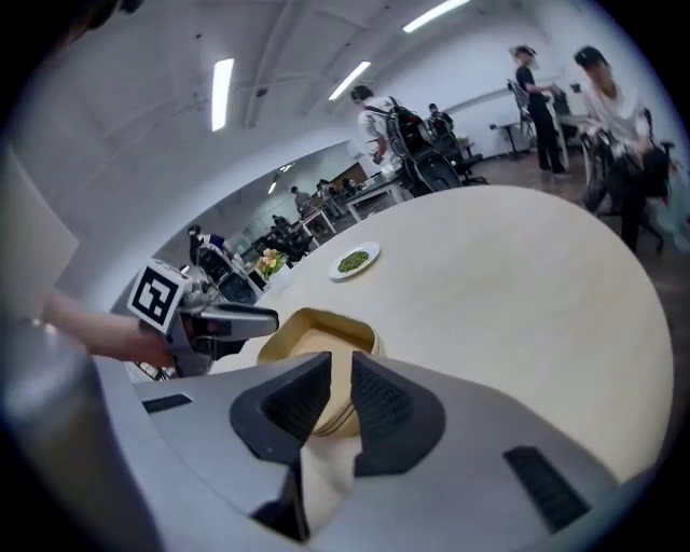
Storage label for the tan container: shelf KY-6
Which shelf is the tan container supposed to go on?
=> Shelf KY-6
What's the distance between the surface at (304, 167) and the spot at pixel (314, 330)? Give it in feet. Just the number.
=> 18.3
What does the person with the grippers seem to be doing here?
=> They seem to be using hand-held grippers to handle a pale tan container on a table.
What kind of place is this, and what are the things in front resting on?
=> They are on a pale, rounded tabletop in a busy, white-walled workspace with other people around.
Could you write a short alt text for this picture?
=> Fisheye view of grippers at a tan container on a pale table, with a plate of green food and people working in the background.
